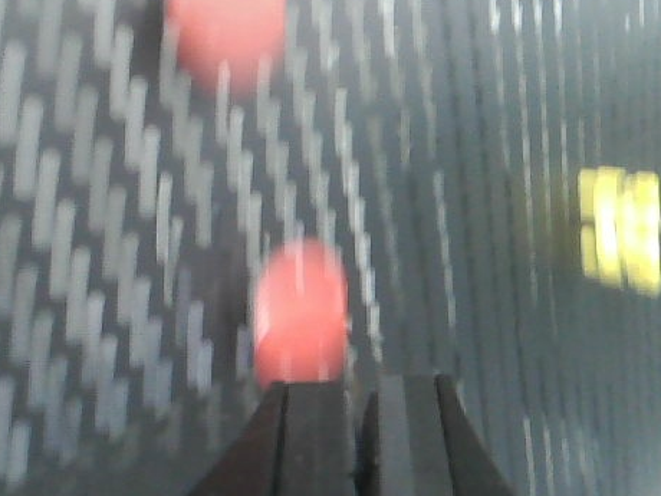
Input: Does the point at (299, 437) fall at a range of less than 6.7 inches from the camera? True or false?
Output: True
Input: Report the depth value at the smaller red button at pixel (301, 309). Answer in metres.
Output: About 0.244 metres
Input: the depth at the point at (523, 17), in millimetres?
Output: About 333 millimetres
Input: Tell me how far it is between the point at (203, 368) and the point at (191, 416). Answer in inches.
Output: About 0.7 inches
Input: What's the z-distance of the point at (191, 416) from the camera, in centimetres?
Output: About 25.7 centimetres
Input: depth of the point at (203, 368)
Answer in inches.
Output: About 10.1 inches
